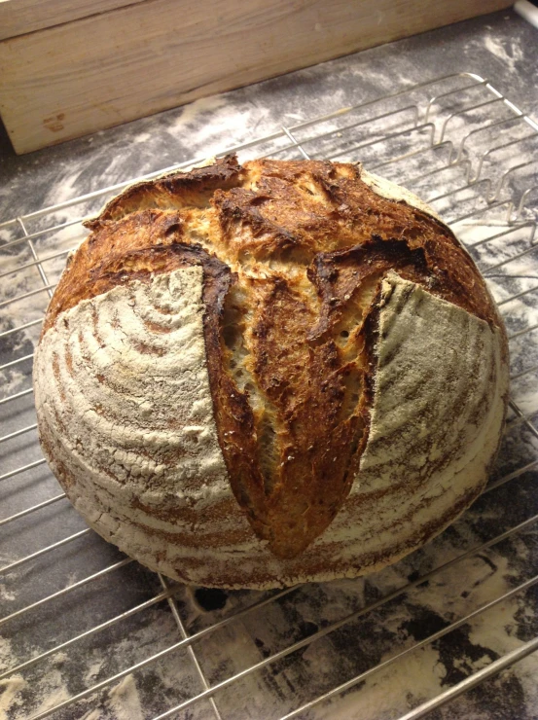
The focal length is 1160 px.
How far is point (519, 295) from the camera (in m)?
0.712
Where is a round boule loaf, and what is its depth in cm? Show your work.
Pixel: (271, 374)
Opposite edges: (34, 378), (505, 370)
Apparent span = √((505 − 34)² + (378 − 370)²) = 471 px
True span ≈ 22.5 cm
Depth = focal length × true span ÷ apparent span = 1160 × 22.5 ÷ 471 = 55.4 cm
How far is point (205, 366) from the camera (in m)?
0.538
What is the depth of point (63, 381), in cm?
57.1
